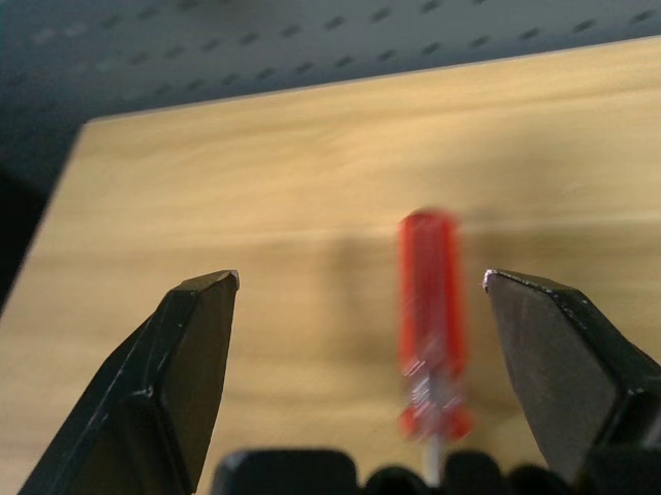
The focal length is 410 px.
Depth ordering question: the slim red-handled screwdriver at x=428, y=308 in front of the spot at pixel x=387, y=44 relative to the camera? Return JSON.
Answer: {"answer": true}
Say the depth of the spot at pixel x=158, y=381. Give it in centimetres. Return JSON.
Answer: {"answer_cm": 6.2}
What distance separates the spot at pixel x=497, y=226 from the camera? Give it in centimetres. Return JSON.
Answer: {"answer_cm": 16.9}
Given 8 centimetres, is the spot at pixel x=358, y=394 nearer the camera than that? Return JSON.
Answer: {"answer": false}
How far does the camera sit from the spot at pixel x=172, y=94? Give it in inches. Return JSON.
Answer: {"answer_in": 10.5}
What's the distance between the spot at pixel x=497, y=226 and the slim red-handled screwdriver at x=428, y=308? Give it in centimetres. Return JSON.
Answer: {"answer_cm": 5.1}
